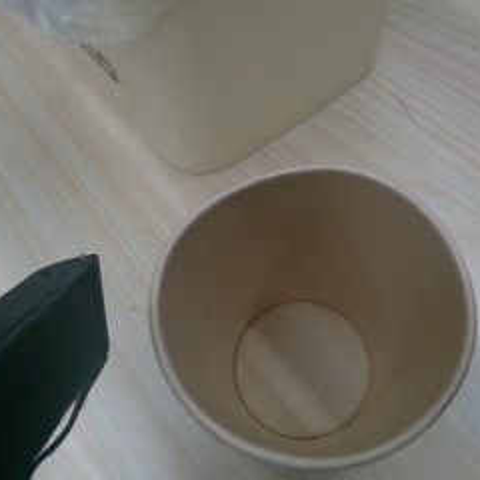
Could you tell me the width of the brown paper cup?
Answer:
7.1 centimeters.
